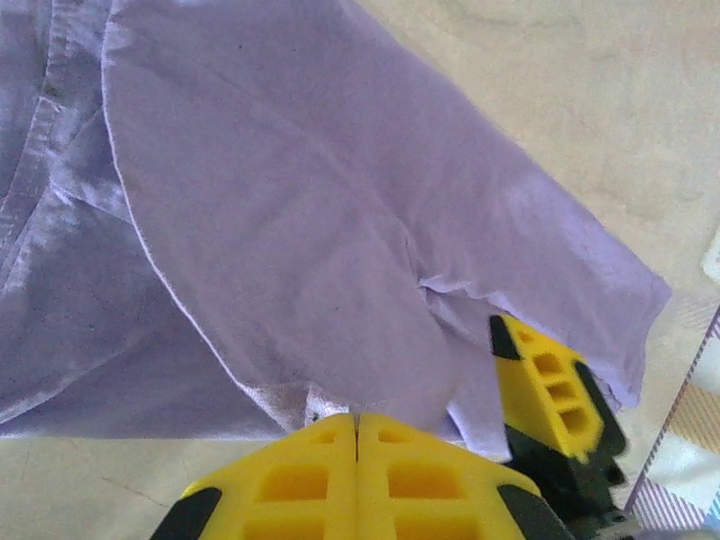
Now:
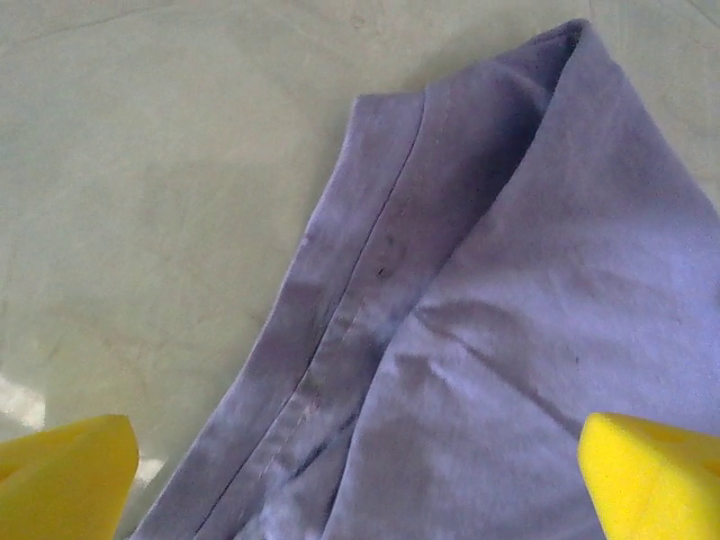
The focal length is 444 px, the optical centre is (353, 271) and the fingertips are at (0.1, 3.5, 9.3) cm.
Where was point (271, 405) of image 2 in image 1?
[25, 105]
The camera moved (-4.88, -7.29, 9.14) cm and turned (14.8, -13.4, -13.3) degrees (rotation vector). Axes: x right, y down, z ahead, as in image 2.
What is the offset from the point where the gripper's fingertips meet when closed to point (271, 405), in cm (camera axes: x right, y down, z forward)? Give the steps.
In image 1: (25, 105)
Lens distortion: small
Corrected for the turn = (25, 105) rotated by (-14.8, 13.4, 13.3) degrees = (204, 191)
Shift in y = 191 - 405 = -214 px
Pixels from centre = 191 - 271 = -80 px
Depth = (focal length * move down - pixels from centre * move ahead) / shift = (444 * (-7.29) - (-80) * 9.14) / (-214) = (-3236.76 - (-731.2)) / (-214) = -2505.56 / (-214) = 11.7 cm
Right of the camera = (x - centre x) * depth / focal length = (271 - 353) * 11.7 / 444 = -2.2 cm
Down from the camera = (y - centre y) * depth / focal length = (405 - 271) * 11.7 / 444 = 3.5 cm
Offset = (right, down, depth) - fingertips = (-2.2, 3.5, 11.7) - (0.1, 3.5, 9.3) = (-2.3, 0.0, 2.4) cm
Would the fingertips close on that exact spot? no
